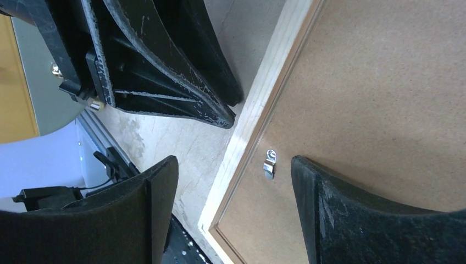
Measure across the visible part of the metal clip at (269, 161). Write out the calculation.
Actual span ≈ 2.2 cm
Endpoints: (267, 178), (271, 149)
Span in pixels = sqrt((271 - 267)^2 + (178 - 149)^2) = 29 px
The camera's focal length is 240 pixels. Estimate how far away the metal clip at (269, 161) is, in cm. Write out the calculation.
Distance from the camera = focal length * actual span / span in pixels = 240 * 2.2 / 29 = 18.2 cm
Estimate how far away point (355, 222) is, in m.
0.07
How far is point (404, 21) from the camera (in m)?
0.10
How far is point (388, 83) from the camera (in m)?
0.11
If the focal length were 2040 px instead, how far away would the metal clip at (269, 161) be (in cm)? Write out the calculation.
Distance from the camera = focal length * actual span / span in pixels = 2040 * 2.2 / 29 = 154.8 cm
